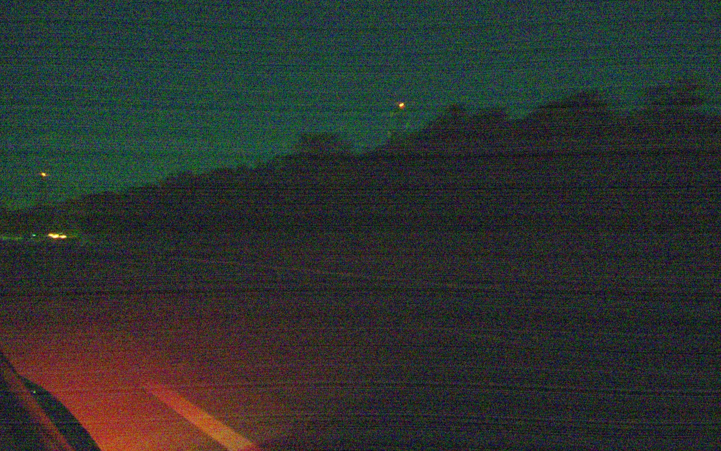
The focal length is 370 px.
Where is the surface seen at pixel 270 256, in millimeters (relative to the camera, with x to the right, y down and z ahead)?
(-3620, 1331, 16140)

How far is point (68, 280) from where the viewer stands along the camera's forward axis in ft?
35.7

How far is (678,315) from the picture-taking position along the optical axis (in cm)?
576

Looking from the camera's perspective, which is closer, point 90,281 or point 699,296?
point 699,296

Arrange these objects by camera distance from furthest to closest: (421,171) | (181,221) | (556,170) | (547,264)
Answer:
(181,221) → (421,171) → (556,170) → (547,264)

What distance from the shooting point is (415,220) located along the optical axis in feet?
142

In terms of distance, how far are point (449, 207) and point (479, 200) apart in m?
6.08

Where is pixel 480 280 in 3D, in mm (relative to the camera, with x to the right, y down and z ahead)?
(3220, 1397, 9613)

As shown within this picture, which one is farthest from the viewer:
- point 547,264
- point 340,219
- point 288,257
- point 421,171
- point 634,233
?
point 340,219

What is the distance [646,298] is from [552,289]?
1.62 m

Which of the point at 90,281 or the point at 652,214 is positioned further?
the point at 652,214

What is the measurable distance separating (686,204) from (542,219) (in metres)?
10.3

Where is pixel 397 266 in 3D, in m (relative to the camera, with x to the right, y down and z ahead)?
(1.32, 1.28, 11.69)

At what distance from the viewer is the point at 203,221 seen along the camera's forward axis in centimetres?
6733

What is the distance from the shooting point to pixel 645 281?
7650 millimetres

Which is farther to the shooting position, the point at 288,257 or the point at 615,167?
the point at 615,167

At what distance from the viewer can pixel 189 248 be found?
21.2 metres

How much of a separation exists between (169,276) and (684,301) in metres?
12.6

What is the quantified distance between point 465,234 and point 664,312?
3366cm

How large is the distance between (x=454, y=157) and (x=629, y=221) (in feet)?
52.1

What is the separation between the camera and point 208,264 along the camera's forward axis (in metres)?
15.3

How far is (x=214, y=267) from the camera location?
45.6ft

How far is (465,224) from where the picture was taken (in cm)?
4118
